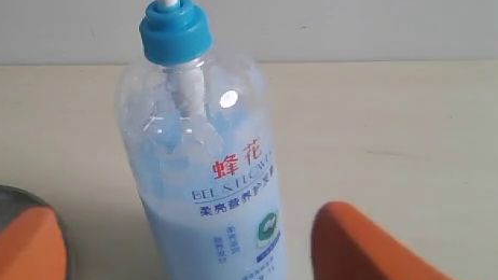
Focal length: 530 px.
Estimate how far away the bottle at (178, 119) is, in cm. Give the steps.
Physical size ≈ 8.2 cm
Endpoints: (120, 134), (267, 97)
Size in pixels = √((267 - 120)² + (134 - 97)²) = 152 px
Distance = focal length × physical size / size in pixels = 530 × 8.2 / 152 = 28.6 cm
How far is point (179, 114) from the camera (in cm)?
26.8
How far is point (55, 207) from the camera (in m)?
0.474
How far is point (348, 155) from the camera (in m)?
0.456
